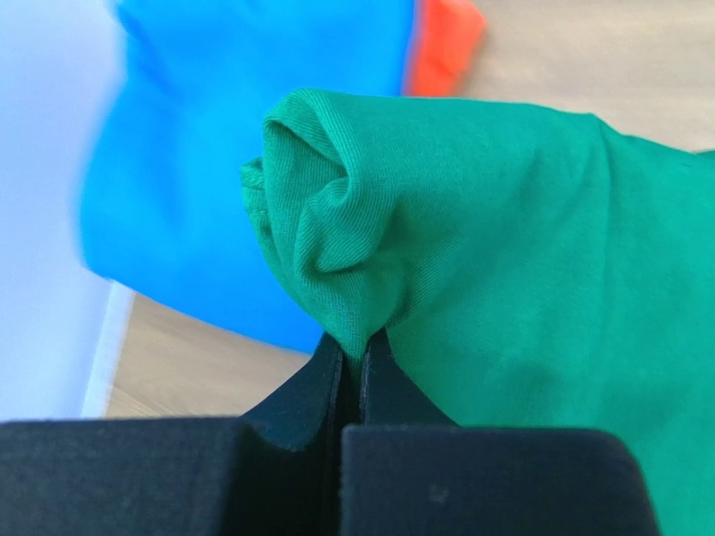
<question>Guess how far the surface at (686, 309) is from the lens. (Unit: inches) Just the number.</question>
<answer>7.4</answer>
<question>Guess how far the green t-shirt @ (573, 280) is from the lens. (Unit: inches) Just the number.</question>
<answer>6.3</answer>
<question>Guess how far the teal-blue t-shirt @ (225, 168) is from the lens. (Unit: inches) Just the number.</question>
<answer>11.2</answer>
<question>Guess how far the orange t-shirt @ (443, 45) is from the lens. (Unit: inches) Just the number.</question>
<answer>10.8</answer>
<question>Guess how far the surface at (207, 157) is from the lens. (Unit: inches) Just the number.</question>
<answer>11.5</answer>
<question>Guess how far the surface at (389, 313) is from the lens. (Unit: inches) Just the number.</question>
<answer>5.0</answer>
